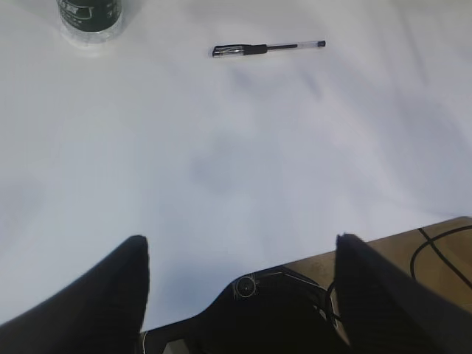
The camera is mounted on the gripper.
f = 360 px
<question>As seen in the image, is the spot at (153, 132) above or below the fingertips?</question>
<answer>above</answer>
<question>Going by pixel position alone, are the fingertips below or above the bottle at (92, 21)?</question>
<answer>below</answer>
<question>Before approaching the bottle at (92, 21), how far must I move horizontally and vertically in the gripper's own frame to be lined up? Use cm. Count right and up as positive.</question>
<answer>-13.8, 7.5</answer>
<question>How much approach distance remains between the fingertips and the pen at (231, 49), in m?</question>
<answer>0.339</answer>
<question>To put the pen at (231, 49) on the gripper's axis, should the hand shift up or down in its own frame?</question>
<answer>up</answer>
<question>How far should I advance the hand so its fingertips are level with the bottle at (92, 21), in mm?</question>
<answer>265</answer>
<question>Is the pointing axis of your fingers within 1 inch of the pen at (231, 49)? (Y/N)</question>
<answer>N</answer>
